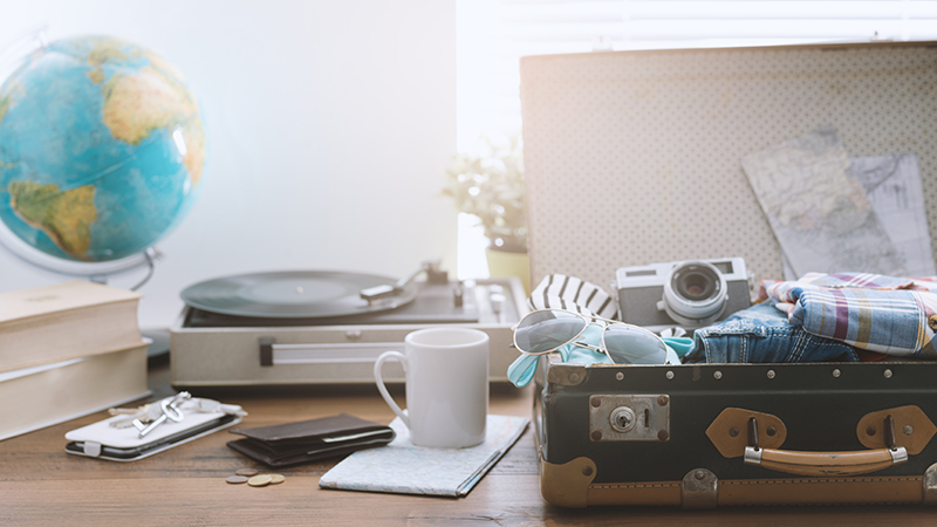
Checking: how far is the vintage camera from my camera right now? A rough figure will do. Answer in a sentence.
The distance from the camera to the vintage camera is 82 cm.
Compute the depth of the leather passport wallet in camera coordinates. A rough figure will do. Answer in a sentence.
By my estimate, the leather passport wallet is 76 cm from the camera.
What's the depth of the suitcase latch in this frame? A rough figure will do. Answer in a sentence.
From the lens, the suitcase latch is about 64 cm away.
